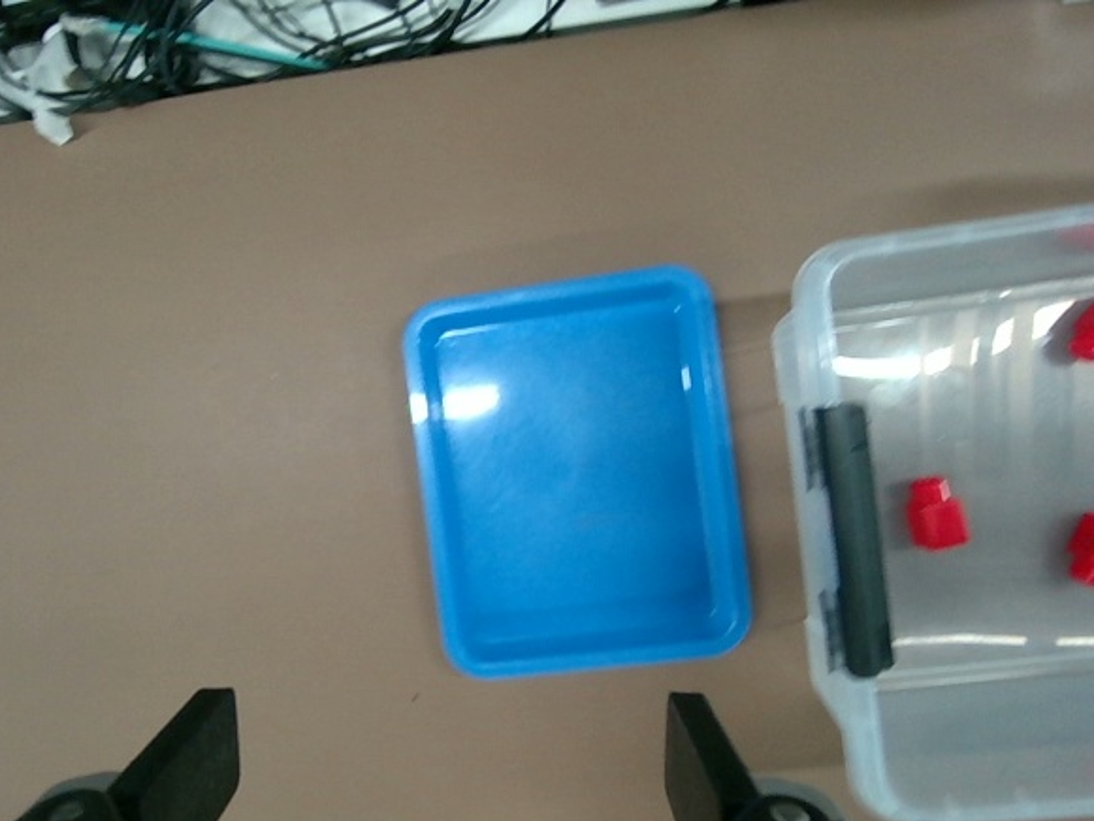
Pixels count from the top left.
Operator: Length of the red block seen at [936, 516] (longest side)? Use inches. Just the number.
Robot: 2.3
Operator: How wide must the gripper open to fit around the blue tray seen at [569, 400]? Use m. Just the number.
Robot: 0.264
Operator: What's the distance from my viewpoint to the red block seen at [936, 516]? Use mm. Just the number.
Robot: 586
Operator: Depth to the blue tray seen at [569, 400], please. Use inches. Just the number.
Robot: 25.5
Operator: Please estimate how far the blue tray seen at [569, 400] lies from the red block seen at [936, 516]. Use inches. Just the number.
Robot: 12.4
